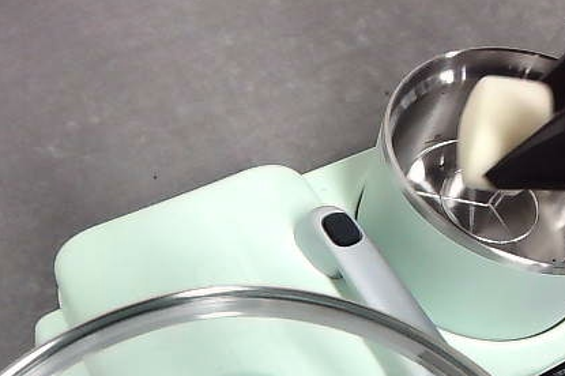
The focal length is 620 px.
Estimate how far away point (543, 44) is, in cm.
59.7
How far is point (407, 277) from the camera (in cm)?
35.2
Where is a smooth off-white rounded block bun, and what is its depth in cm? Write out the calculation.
Position in the image: (507, 108)
Opposite edges: (459, 168), (530, 80)
Size in the image = √((530 − 459)² + (168 − 80)²) = 113 px
Real size ≈ 5.5 cm
Distance from the camera = focal length × real size / size in the image = 620 × 5.5 / 113 = 30.2 cm
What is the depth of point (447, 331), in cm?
37.3
